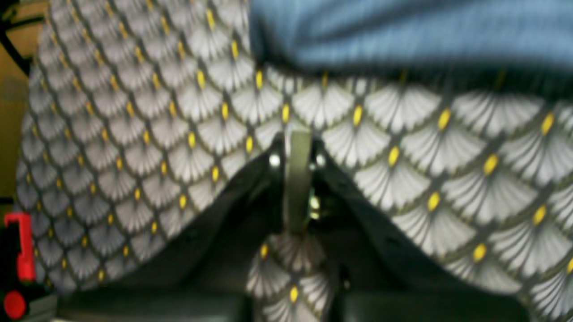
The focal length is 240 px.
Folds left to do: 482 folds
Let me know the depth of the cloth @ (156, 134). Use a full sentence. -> The cloth @ (156, 134) appears at a camera distance of 0.162 metres.
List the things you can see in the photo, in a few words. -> Patterned fabric, blue cloth, dark gripper, red object
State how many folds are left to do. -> There are 482 folds left to do.
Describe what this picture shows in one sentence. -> A dark gripper reaches over a fabric surface with a repeating fan pattern, with a blue cloth lying at the top and something red at the left edge.
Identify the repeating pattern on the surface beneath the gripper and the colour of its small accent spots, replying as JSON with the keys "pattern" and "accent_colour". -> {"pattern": "fan or scallop shapes", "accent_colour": "yellow"}
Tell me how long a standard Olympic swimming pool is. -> A standard Olympic swimming pool is 50 metres long.
